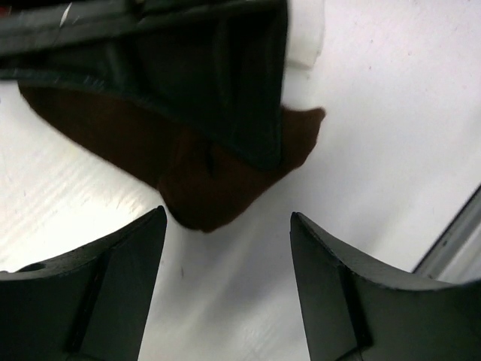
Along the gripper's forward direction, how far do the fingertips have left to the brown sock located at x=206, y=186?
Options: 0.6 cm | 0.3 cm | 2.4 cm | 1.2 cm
2.4 cm
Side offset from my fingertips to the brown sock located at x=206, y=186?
left 1.3 cm
